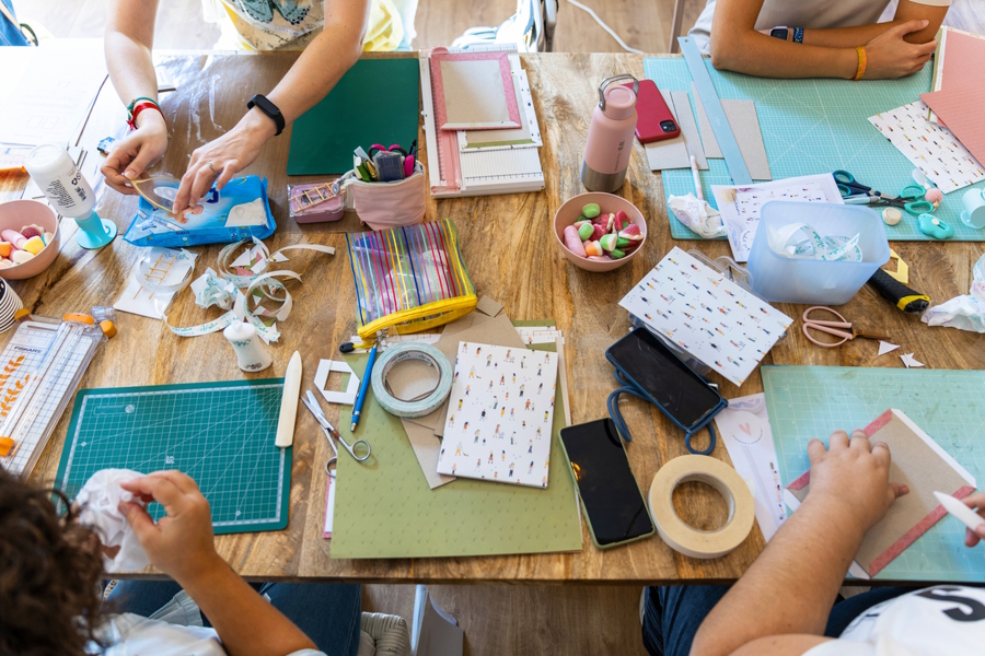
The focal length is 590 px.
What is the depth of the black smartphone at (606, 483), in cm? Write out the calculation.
Opposite edges: (585, 422), (627, 542)
Actual size parallel to the image plane ≈ 20.5 cm
Size in pixels = √((627 − 585)² + (542 − 422)²) = 127 px
Distance from the camera = focal length × actual size ÷ size in pixels = 590 × 20.5 ÷ 127 = 95.2 cm
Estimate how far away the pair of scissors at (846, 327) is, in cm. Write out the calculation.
Opposite edges: (813, 305), (888, 341)
Actual size parallel to the image plane ≈ 15.7 cm
Size in pixels = √((888 − 813)² + (341 − 305)²) = 83 px
Distance from the camera = focal length × actual size ÷ size in pixels = 590 × 15.7 ÷ 83 = 111.6 cm
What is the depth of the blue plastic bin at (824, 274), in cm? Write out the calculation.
Opposite edges: (749, 253), (889, 252)
Actual size parallel to the image plane ≈ 26.4 cm
Size in pixels = √((889 − 749)² + (253 − 252)²) = 140 px
Distance from the camera = focal length × actual size ÷ size in pixels = 590 × 26.4 ÷ 140 = 111.3 cm
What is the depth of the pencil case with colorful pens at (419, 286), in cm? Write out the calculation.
Opposite edges: (356, 314), (476, 296)
Actual size parallel to the image plane ≈ 23.6 cm
Size in pixels = √((476 − 356)² + (314 − 296)²) = 121 px
Distance from the camera = focal length × actual size ÷ size in pixels = 590 × 23.6 ÷ 121 = 115.1 cm
